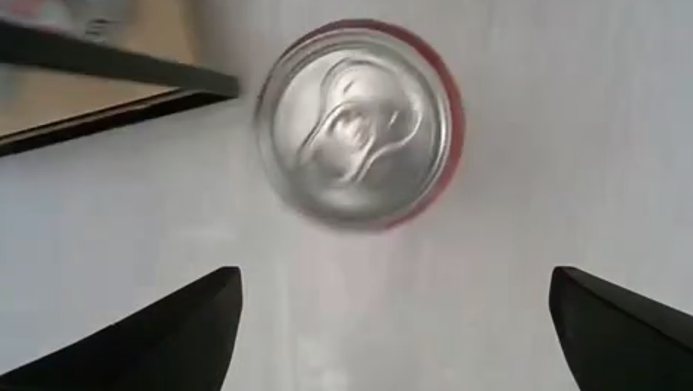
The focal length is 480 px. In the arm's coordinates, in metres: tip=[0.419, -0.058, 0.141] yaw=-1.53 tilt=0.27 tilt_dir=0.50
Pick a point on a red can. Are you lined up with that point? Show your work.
Red can: pixel (358, 125)
Going straight down, the gripper lands at: (401, 210)
Gap right in the image ≈ -0.009 m
Gap up in the image ≈ 0.037 m
Image right, in the arm's axes = (cos(yaw), sin(yaw)) = (cos(-1.53), sin(-1.53)) = (0.041, -0.999)
Image up, in the arm's axes = (-sin(yaw), cos(yaw)) = (0.999, 0.041)
Move = gap right · image right + gap up · image up = -0.009 · (0.041, -0.999) + 0.037 · (0.999, 0.041) = (0.037, 0.011) m
New position = tip + move = (0.419, -0.058) + (0.037, 0.011) = (0.456, -0.047) m
Distance to move = √(0.037² + 0.011²) = 0.039 m
Lined up (within 0.02 m)? 0.039 ≥ 0.02, so no
